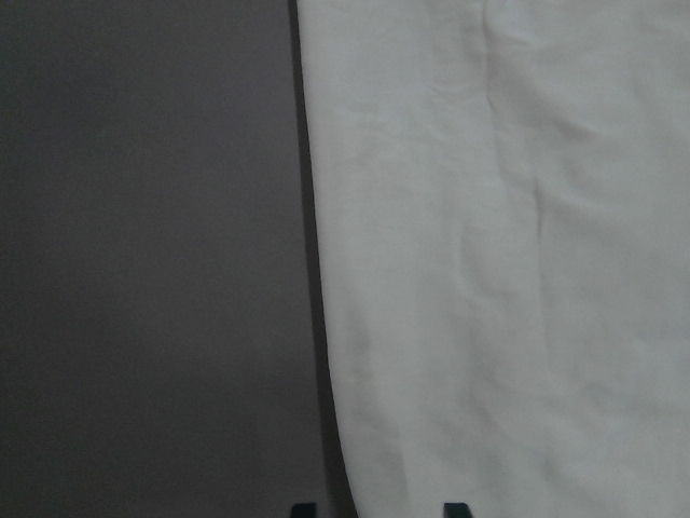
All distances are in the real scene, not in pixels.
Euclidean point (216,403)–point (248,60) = 130 mm
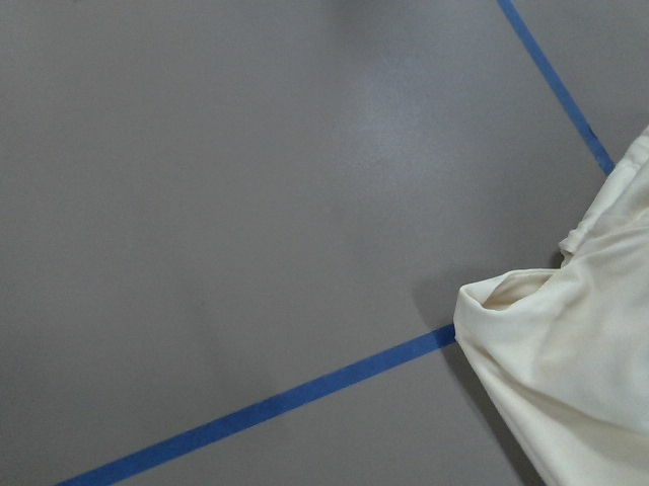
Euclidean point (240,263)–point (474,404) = 146 mm
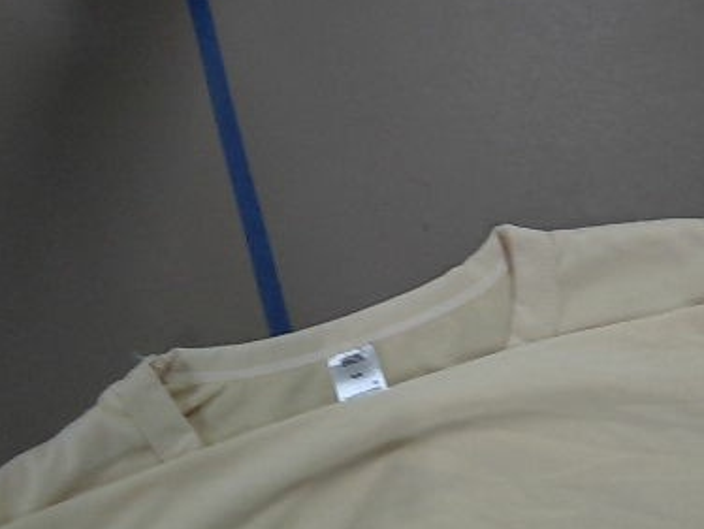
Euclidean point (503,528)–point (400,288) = 109 mm
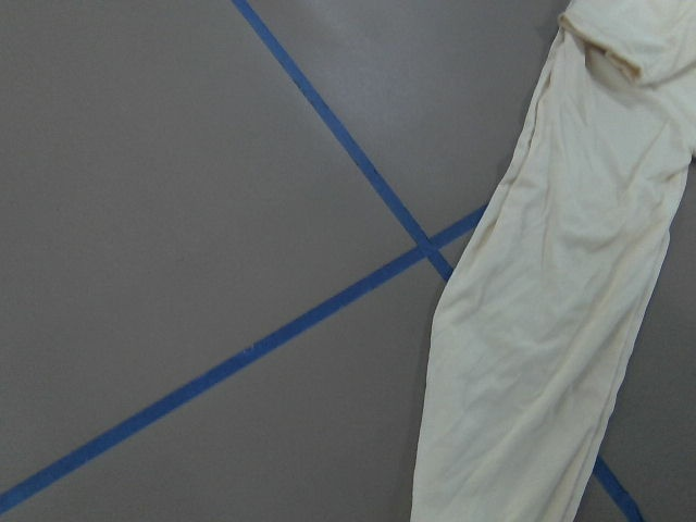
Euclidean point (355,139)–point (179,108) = 114 mm
